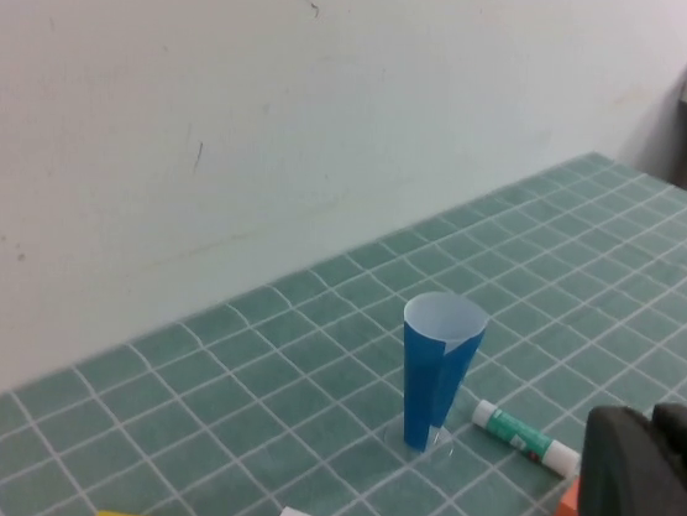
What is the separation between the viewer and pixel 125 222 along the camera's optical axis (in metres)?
0.602

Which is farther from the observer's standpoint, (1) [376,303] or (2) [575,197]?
(2) [575,197]

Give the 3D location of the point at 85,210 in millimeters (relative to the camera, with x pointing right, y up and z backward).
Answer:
(-194, 35, -573)

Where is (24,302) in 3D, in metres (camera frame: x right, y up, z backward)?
(-0.240, -0.034, -0.574)

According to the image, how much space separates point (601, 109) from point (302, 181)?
1.788ft

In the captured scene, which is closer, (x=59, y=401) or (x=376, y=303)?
(x=59, y=401)

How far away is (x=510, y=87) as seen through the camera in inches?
34.59

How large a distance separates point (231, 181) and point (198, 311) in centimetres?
13.0

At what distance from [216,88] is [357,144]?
186 mm

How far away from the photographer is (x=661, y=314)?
762mm

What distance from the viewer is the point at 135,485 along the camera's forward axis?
1.731ft

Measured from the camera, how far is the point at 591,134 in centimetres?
107.7

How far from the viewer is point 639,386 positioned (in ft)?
2.172

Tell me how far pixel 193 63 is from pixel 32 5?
0.127m

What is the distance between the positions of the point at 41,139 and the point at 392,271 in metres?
0.383

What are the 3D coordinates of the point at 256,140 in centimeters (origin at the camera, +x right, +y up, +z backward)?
(-7.5, 10.1, -65.2)

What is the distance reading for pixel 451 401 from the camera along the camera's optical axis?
0.538 metres

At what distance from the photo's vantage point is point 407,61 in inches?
28.98

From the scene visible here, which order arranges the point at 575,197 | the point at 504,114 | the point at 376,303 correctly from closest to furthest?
the point at 376,303 < the point at 504,114 < the point at 575,197

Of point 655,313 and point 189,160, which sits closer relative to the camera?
point 189,160

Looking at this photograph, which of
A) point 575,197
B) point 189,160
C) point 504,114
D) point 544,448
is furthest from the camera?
point 575,197

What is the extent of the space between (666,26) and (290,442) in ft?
2.790

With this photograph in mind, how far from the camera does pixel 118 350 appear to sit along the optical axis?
647mm
